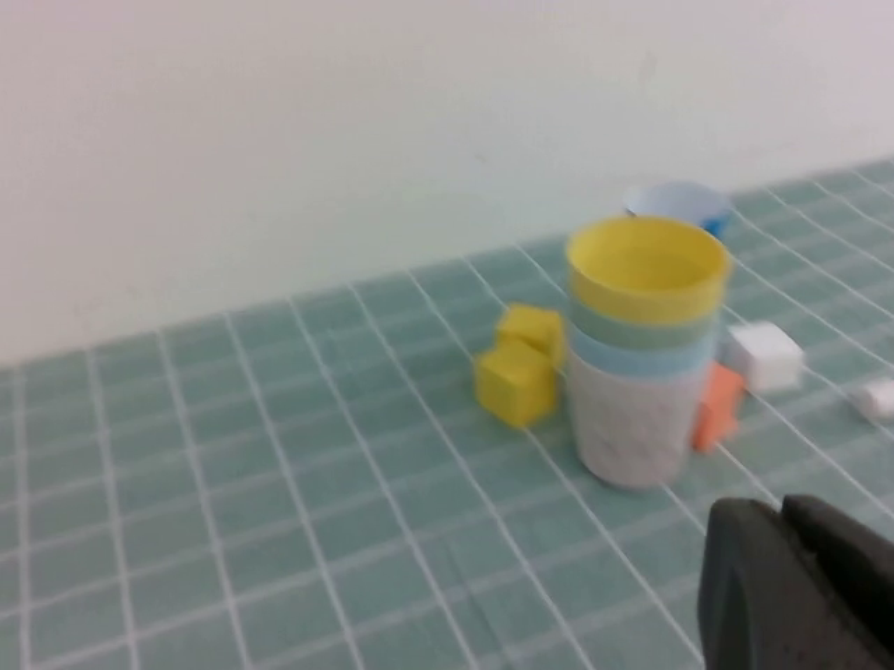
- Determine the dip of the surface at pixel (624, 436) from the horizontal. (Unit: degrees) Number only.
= 81
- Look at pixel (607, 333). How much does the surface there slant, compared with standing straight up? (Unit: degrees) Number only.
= 2
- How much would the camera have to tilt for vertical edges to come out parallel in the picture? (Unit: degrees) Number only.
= 34
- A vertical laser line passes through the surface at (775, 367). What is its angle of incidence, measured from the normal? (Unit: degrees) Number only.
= 85
